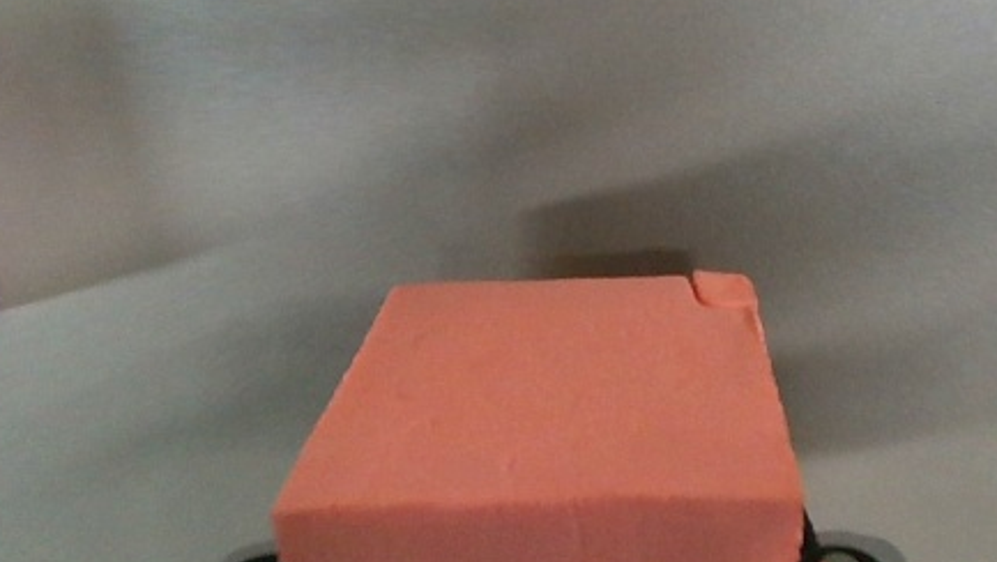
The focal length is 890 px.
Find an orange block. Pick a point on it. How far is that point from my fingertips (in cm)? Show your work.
Where the fingertips would meet: at (575, 475), depth ~ 16.4 cm
Orange block: at (539, 503), depth ~ 10.1 cm
Ahead = object depth - fingertip depth = 10.1 - 16.4 = -6.3 cm
Right of the fingertips ~ 0.0 cm
Down from the fingertips ~ -2.0 cm
Total distance = sqrt(ahead**2 + right**2 + down**2) = sqrt((-6.3)**2 + 0.0**2 + (-2.0)**2) = 6.6 cm
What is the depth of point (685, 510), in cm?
10.1
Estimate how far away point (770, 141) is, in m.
0.17
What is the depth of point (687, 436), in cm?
11.1
